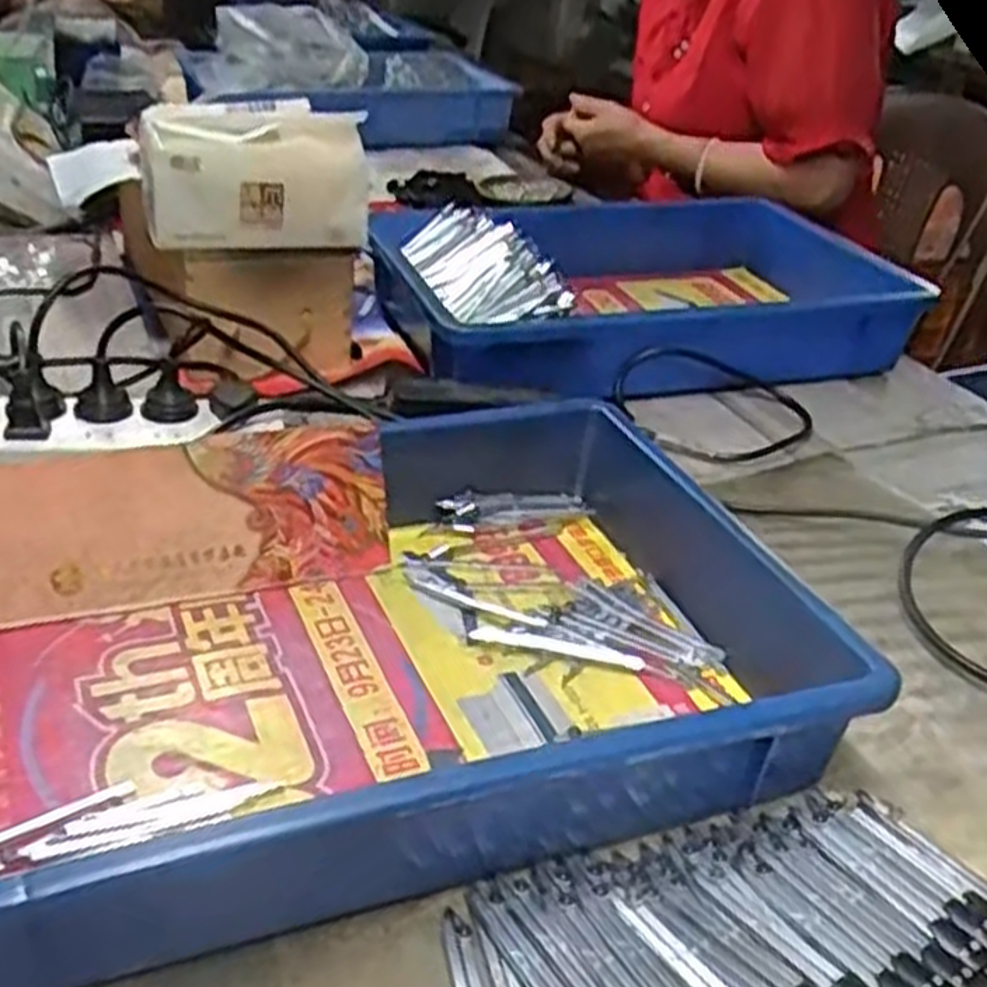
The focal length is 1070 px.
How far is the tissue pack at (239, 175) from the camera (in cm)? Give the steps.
Opposite edges: (141, 175), (368, 175)
True size ≈ 16.2 cm
Size in the image = 368 − 141 = 227 px
Depth = focal length × true size ÷ size in the image = 1070 × 16.2 ÷ 227 = 76.4 cm
